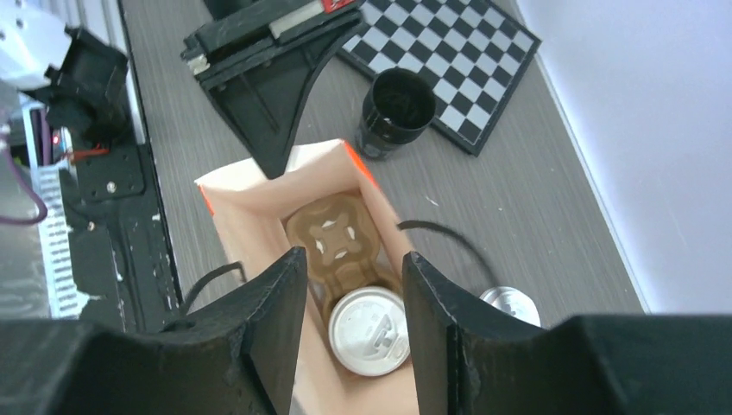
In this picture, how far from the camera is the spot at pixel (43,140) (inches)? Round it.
18 in
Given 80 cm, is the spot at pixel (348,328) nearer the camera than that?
yep
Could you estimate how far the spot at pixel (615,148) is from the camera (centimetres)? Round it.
66 cm
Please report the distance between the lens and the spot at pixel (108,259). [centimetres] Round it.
44 cm
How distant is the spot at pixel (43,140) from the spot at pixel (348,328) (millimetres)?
444 mm
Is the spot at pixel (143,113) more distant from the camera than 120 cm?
nope
